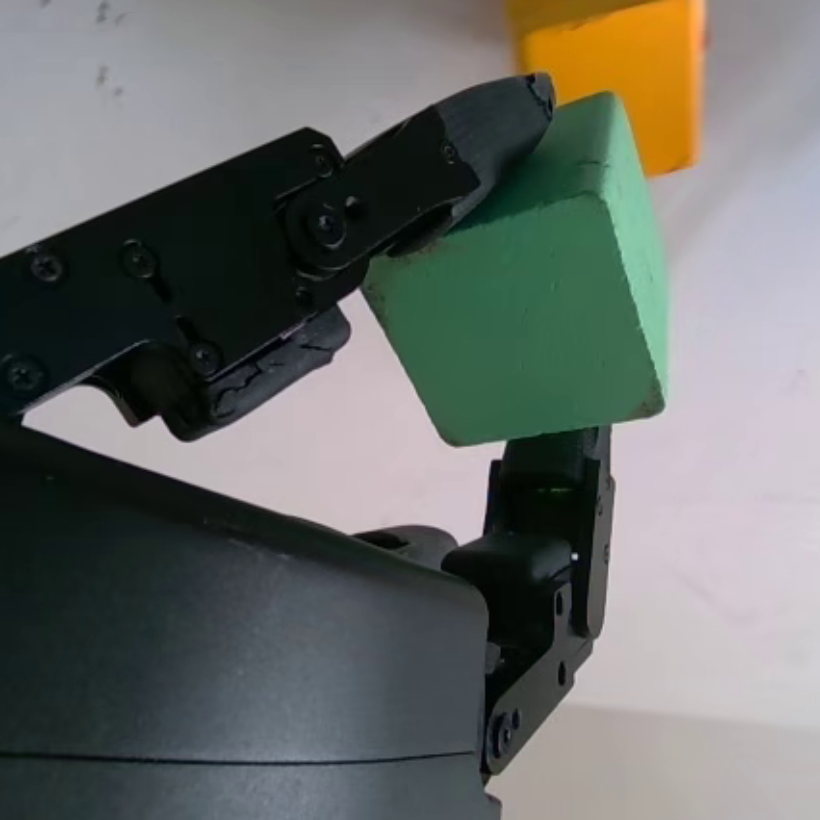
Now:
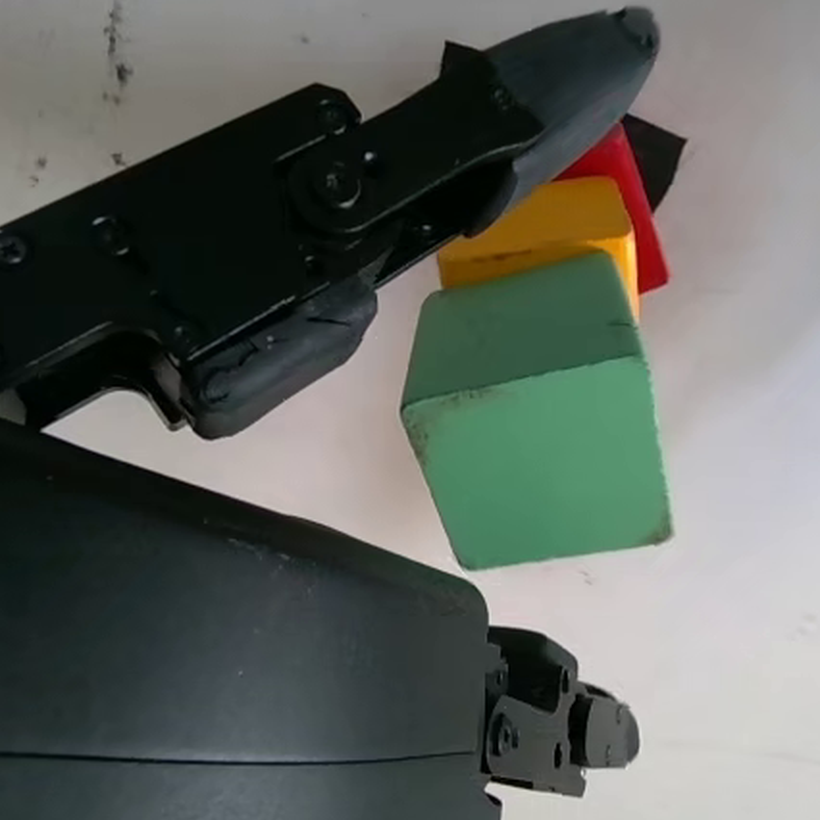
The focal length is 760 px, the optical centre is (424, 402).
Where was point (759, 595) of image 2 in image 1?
[763, 356]
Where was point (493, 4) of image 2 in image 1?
out of view
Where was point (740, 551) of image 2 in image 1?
[747, 316]
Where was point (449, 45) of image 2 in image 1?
out of view
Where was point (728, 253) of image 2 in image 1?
[748, 19]
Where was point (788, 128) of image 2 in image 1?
out of view
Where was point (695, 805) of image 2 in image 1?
[700, 551]
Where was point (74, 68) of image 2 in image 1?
out of view
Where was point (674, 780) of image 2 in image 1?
[683, 532]
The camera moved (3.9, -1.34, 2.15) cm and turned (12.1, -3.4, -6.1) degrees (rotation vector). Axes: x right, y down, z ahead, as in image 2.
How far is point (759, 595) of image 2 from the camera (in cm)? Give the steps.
Match in image 1: (763, 356)
Lens distortion: small
With the camera's turn undone = (763, 356) rotated by (-12.1, 3.4, 6.1) degrees = (819, 559)
Disparity in x = 819 - 759 = 60 px
Pixels from centre = 819 - 424 = 395 px
Depth = (focal length * move right - pixels from centre * move ahead) / disparity = (760 * 3.9 - 395 * 2.15) / 60 = (2964 - 849.25) / 60 = 2114.75 / 60 = 35.2 cm
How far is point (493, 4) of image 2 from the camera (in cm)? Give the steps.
Match in image 1: out of view, so can't triangulate
Estimated depth ~ 23.2 cm
